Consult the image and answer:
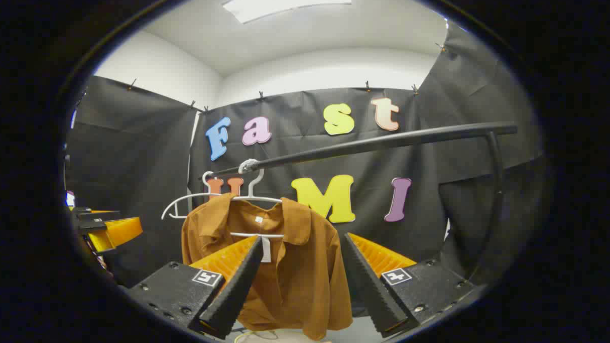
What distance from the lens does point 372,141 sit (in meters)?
0.192

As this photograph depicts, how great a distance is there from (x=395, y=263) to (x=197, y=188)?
1.204m

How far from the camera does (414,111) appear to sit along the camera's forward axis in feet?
3.487

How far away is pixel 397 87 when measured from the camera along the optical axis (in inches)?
50.08

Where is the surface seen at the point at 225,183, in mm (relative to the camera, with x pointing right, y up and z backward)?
(-517, -88, -967)

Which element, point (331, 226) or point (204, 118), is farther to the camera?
point (204, 118)

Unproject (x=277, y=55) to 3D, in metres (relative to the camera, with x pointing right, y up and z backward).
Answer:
(-0.356, 1.779, -1.634)

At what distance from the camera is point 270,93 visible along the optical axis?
1.179 metres

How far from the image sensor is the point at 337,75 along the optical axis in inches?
55.72

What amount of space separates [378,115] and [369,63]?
3.650 ft

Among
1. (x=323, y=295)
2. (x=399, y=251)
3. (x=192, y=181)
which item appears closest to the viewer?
(x=323, y=295)

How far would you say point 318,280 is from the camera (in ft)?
0.909

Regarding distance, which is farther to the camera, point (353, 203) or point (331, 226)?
point (353, 203)

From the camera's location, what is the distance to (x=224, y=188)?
957 mm

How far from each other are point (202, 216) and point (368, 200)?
2.766ft

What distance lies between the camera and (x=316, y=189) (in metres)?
0.916

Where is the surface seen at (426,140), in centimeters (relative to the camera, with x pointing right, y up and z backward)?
(14.3, 4.1, -14.8)

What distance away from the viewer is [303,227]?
30.0cm

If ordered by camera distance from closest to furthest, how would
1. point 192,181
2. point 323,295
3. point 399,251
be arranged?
point 323,295, point 399,251, point 192,181

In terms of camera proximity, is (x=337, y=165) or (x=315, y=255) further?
(x=337, y=165)

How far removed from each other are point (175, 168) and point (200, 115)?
0.576 metres

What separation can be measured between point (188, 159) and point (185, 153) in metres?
0.070

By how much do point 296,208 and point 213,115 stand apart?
1.223 metres
